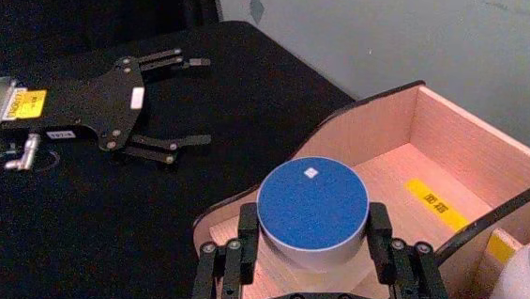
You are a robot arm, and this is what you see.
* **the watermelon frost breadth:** 4.5 centimeters.
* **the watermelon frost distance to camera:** 15.0 centimeters.
